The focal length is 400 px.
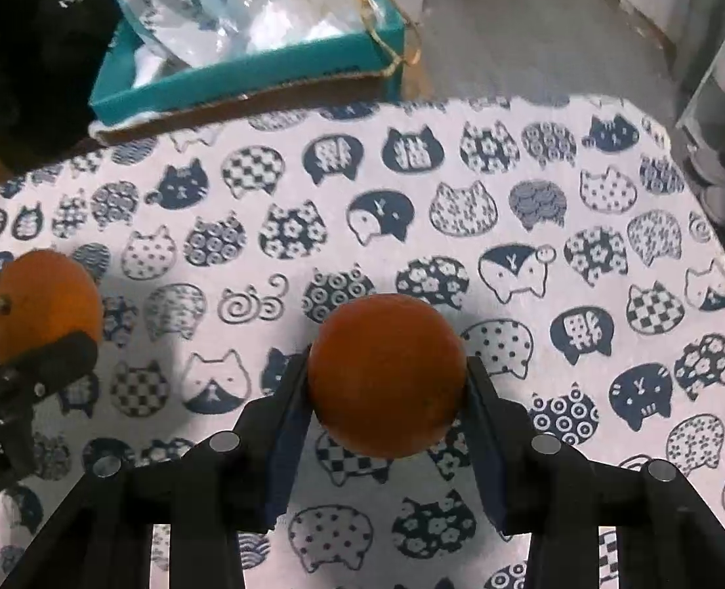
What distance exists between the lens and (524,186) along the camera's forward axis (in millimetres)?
237

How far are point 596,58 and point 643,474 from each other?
49.41 inches

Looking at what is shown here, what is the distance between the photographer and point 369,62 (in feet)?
1.204

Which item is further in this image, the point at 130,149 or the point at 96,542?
the point at 130,149

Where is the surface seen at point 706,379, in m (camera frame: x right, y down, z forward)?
(0.194, 0.053, 0.165)

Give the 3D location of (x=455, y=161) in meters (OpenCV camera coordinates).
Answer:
(0.058, -0.084, 0.241)

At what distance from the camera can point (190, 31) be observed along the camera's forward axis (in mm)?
363

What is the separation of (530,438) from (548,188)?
0.672 feet

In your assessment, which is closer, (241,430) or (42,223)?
(241,430)

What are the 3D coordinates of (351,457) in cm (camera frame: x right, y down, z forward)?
(-0.6, 8.2, 19.2)

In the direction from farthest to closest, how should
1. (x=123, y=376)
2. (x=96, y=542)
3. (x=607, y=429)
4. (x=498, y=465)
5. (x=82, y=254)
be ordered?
(x=82, y=254)
(x=123, y=376)
(x=607, y=429)
(x=498, y=465)
(x=96, y=542)

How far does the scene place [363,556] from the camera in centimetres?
16.8

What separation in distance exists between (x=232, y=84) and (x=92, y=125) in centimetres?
18.9

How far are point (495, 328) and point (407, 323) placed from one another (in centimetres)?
12.8

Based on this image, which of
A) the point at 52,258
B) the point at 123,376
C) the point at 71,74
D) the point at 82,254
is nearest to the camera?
the point at 52,258

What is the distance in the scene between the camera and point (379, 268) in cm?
23.0

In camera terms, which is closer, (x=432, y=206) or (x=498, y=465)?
(x=498, y=465)

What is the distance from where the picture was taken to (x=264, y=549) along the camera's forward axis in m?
0.172

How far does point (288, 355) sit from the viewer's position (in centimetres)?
21.6

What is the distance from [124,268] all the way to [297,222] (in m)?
0.122

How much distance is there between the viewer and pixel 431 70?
847mm

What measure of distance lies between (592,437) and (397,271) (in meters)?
0.143

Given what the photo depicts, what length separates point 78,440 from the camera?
19.3cm
